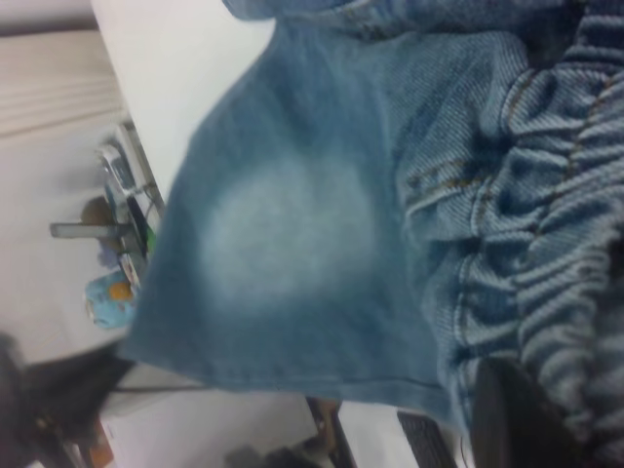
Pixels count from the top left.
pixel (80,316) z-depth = 3.31 metres
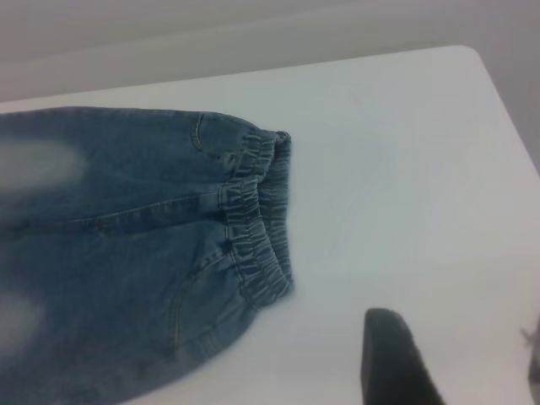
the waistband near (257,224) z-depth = 0.54 metres
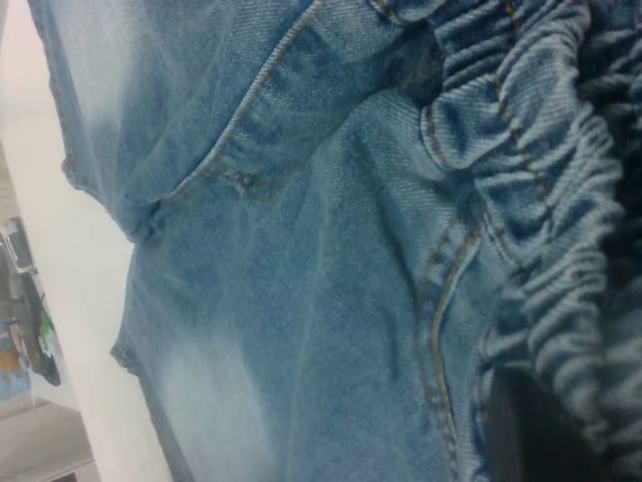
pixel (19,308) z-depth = 2.23 metres
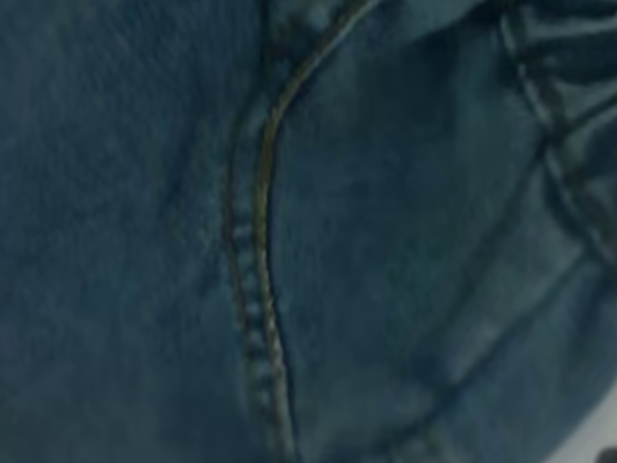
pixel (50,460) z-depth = 0.27 metres
